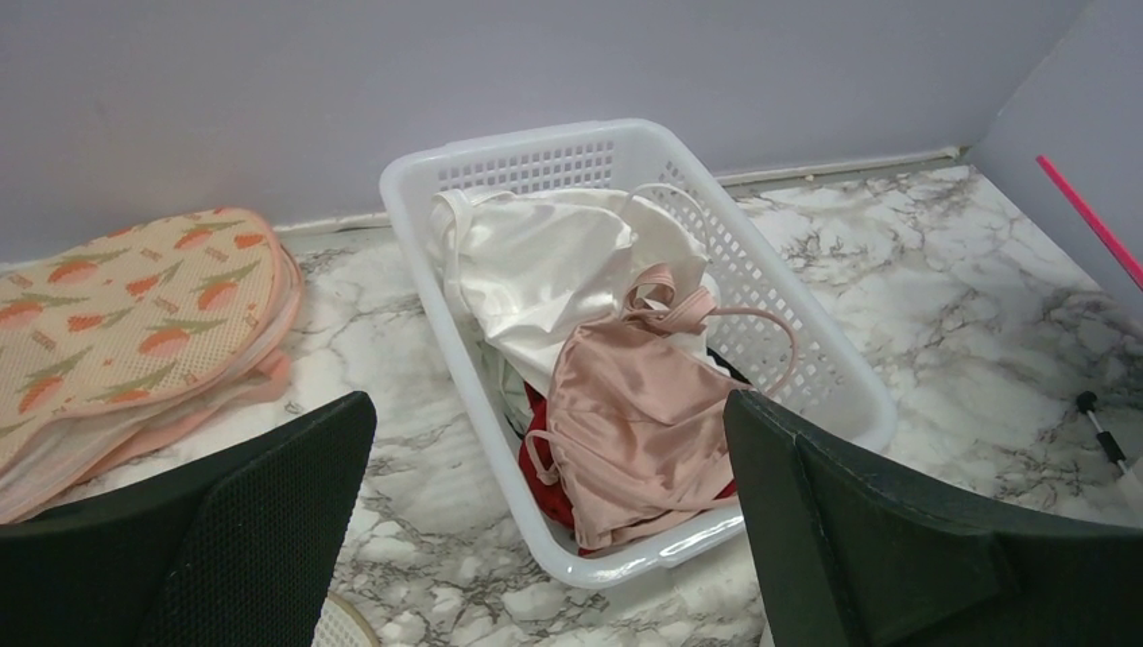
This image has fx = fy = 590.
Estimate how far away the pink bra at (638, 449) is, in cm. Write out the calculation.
Physical span ≈ 17.1 cm
Edges: (596, 548), (706, 292)
Span in pixels = √((706 - 596)² + (548 - 292)²) = 279 px
Distance = focal length · physical span / span in pixels = 590 · 17.1 / 279 = 36.2 cm
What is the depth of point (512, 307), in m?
0.40
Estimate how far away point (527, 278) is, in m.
0.39
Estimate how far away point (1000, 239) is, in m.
0.69
